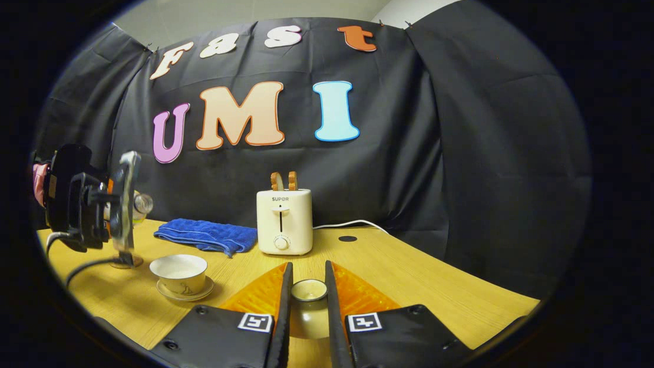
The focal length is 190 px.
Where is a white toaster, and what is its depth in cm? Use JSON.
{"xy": [283, 204], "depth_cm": 43.0}
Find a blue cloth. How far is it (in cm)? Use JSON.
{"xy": [215, 237], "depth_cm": 47.8}
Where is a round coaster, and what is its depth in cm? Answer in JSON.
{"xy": [202, 294], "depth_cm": 19.9}
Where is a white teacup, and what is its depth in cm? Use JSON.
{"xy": [178, 269], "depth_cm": 21.4}
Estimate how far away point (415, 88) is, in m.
0.677
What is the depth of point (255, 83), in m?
0.737
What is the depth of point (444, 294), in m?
0.187
